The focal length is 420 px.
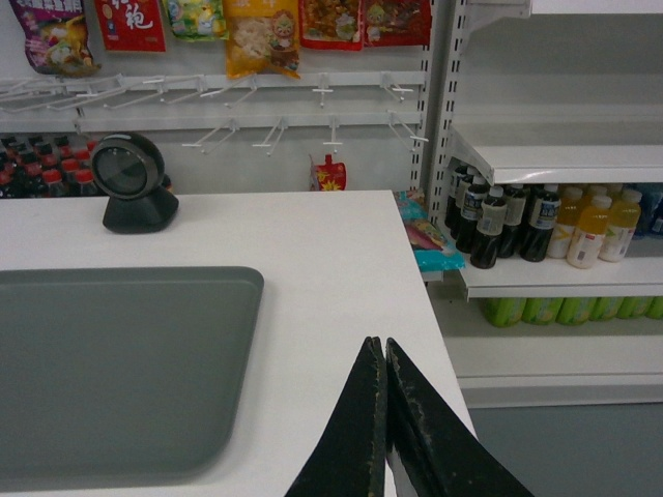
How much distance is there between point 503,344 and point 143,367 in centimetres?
102.2

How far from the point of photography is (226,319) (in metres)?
0.429

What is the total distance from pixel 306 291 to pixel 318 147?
71.1 centimetres

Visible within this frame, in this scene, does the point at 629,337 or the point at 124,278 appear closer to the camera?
the point at 124,278

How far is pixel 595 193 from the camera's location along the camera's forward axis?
97.8 centimetres

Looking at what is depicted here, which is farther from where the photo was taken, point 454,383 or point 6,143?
point 6,143

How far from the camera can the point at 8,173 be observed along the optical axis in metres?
0.901

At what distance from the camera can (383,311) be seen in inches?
17.66

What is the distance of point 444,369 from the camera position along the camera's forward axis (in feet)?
1.252

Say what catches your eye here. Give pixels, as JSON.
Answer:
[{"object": "silver tray", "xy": [113, 362]}, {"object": "white shelf", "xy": [559, 156]}, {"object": "checkout", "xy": [332, 259]}]

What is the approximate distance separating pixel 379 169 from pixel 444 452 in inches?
44.11

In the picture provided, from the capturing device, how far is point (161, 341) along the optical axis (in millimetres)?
403

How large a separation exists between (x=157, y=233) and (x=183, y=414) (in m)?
0.324

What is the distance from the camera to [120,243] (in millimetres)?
562

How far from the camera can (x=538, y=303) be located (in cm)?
114.1

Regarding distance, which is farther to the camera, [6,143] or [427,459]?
[6,143]

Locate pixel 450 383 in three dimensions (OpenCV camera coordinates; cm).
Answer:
(9.5, 11.4, 36.6)

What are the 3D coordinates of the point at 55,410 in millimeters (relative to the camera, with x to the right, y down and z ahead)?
(-238, 129, 339)
